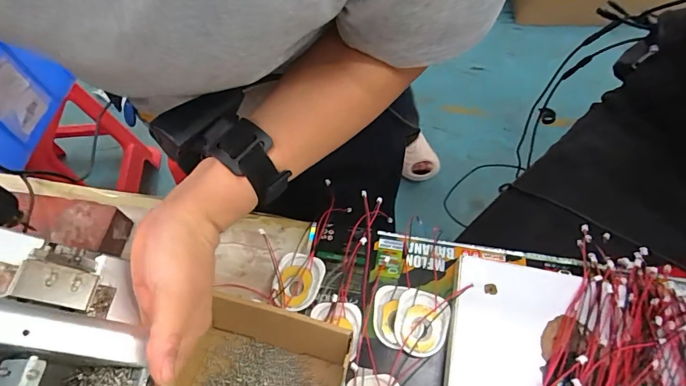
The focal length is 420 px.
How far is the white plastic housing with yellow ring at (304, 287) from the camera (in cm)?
41.8
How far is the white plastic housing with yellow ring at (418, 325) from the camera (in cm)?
39.1
